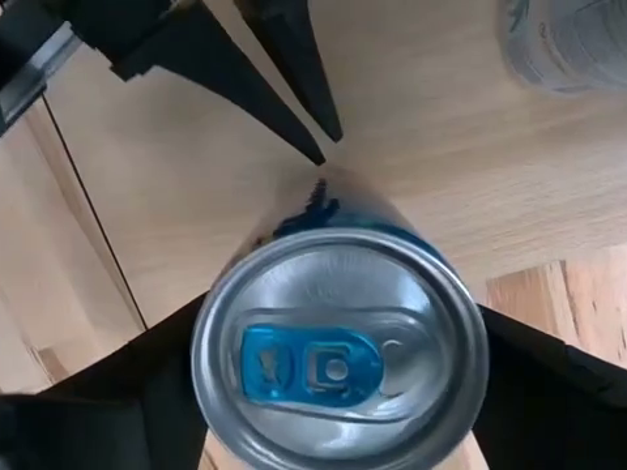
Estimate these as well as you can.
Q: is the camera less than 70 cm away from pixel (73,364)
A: Yep.
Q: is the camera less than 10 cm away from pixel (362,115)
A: Nope.
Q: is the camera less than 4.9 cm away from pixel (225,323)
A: Nope.
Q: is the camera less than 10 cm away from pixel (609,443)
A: Yep.
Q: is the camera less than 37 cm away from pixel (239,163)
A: Yep.
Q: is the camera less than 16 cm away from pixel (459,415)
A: Yep.
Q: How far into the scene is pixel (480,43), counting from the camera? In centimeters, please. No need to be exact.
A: 19 cm.
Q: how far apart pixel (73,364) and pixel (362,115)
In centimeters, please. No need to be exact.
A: 27 cm.
